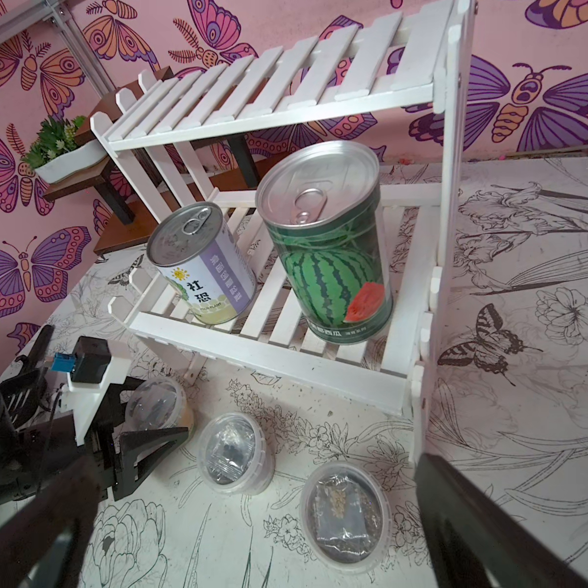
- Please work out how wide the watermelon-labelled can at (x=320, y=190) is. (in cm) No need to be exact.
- roughly 6cm
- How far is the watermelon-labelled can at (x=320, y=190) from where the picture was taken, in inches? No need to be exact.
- roughly 8in
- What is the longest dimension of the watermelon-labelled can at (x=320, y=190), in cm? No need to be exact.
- roughly 13cm
